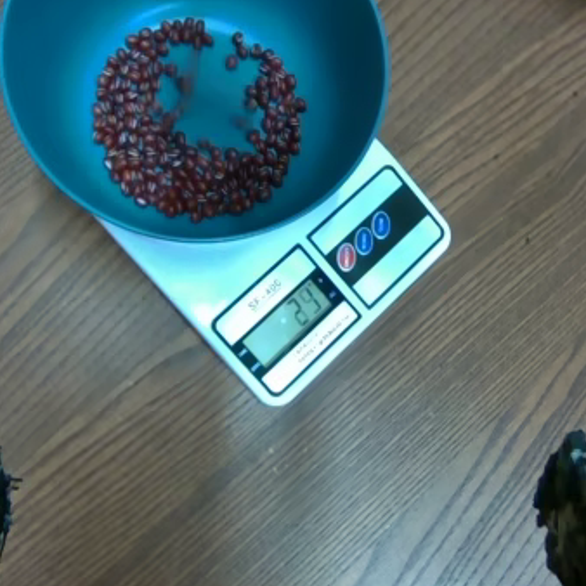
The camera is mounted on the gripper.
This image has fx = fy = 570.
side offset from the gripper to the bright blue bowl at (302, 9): 10 mm right.
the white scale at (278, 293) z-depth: 313 mm.
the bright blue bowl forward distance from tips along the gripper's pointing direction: 256 mm.
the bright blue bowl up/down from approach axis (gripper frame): 70 mm up.
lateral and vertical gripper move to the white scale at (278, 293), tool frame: 2 mm left and 73 mm down.
